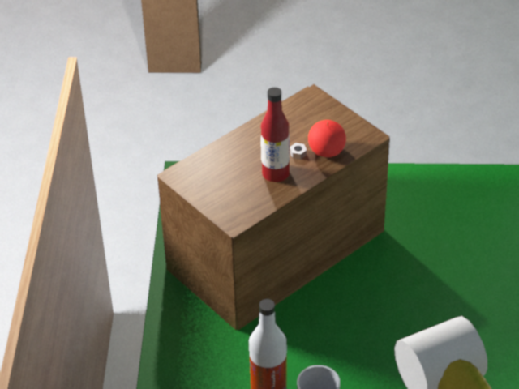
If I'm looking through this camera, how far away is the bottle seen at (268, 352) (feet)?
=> around 8.9 ft
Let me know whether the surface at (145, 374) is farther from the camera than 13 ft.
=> nope
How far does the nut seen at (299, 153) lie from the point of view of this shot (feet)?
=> around 9.7 ft
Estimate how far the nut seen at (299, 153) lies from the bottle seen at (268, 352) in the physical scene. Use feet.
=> around 1.6 ft
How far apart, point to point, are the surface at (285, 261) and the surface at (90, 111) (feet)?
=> around 5.5 ft
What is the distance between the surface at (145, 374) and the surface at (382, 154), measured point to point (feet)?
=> around 2.4 ft
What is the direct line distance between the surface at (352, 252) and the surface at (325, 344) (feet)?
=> around 0.9 ft
